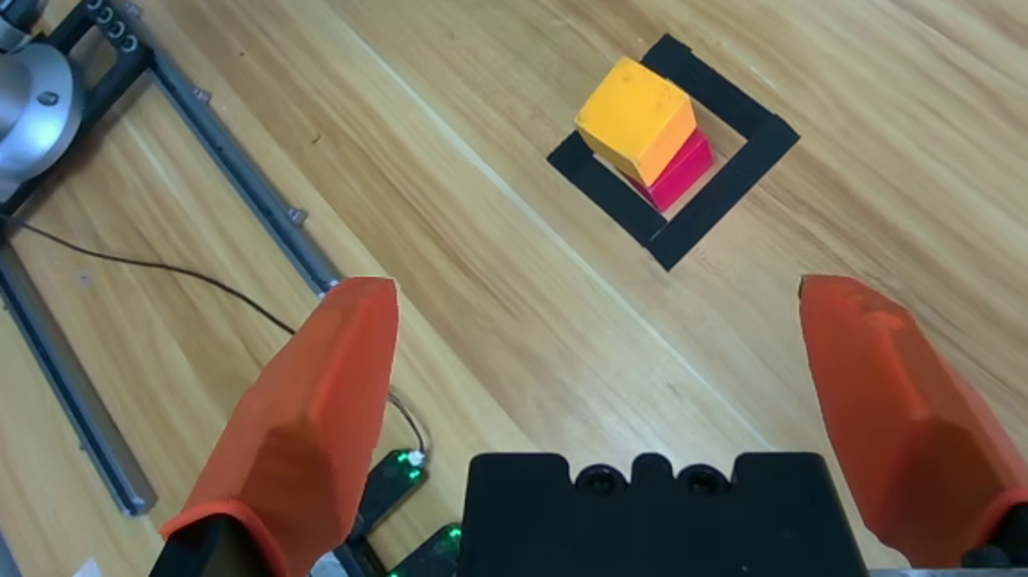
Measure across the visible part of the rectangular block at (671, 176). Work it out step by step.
Physical span ≈ 4.4 cm
Endpoints: (645, 196), (710, 148)
Span in the image = √((710 − 645)² + (196 − 148)²) = 81 px
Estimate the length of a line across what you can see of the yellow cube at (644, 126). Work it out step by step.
Physical span ≈ 4.9 cm
Endpoints: (596, 90), (677, 151)
Span in the image = √((677 − 596)² + (151 − 90)²) = 101 px
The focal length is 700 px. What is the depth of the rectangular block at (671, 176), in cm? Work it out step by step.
Distance from the camera = focal length × physical span / span in the image = 700 × 4.4 / 81 = 38.0 cm
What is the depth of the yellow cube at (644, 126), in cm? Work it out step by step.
Distance from the camera = focal length × physical span / span in the image = 700 × 4.9 / 101 = 34.0 cm
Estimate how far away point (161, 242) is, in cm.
49.2
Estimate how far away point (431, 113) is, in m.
0.449
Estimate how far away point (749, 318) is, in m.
0.365
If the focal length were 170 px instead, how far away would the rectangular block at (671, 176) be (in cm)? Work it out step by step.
Distance from the camera = focal length × physical span / span in the image = 170 × 4.4 / 81 = 9.2 cm
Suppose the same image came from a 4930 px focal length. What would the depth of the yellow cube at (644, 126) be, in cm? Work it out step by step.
Distance from the camera = focal length × physical span / span in the image = 4930 × 4.9 / 101 = 239.2 cm
